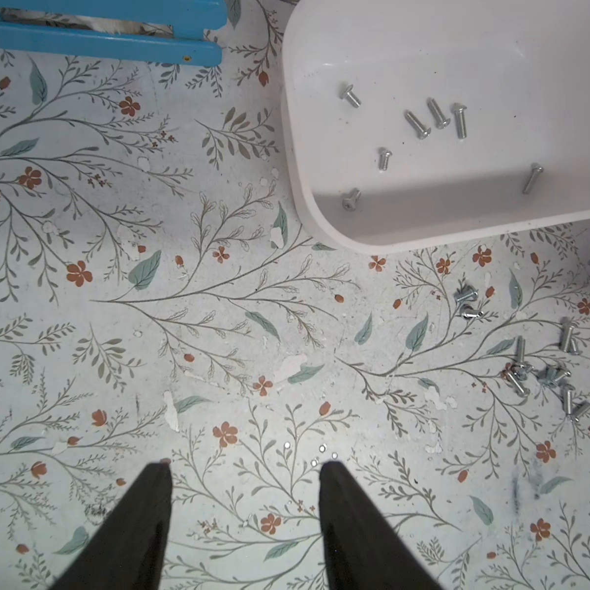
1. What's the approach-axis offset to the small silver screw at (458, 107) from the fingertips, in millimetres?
Around 239 millimetres.
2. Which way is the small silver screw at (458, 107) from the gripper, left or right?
Right.
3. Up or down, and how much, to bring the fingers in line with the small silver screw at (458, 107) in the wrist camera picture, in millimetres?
93 millimetres up.
